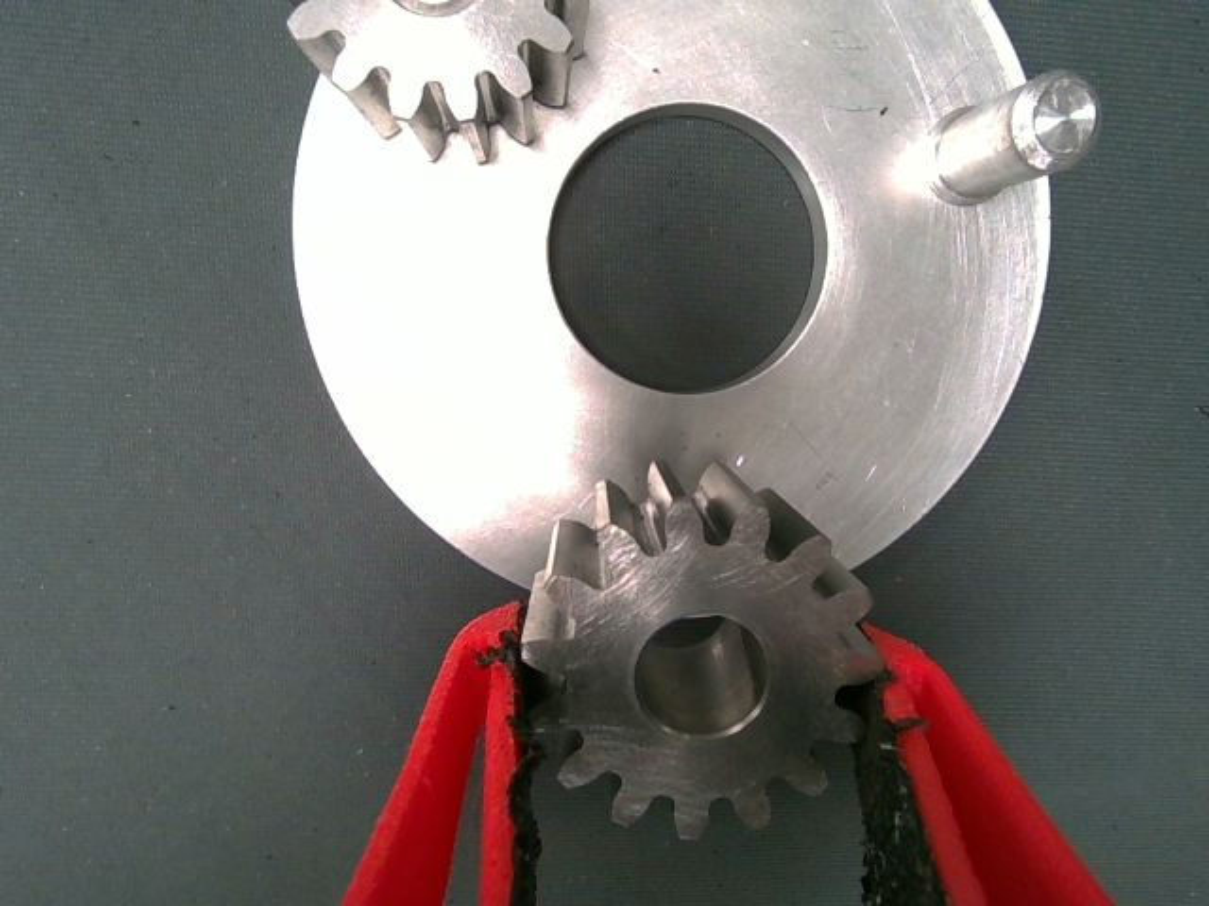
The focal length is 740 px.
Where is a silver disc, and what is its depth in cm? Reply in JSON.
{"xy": [467, 391], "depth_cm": 13.2}
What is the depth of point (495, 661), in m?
0.083
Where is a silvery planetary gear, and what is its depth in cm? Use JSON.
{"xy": [656, 689], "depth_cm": 8.8}
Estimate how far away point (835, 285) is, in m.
0.135
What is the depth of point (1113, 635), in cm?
16.3
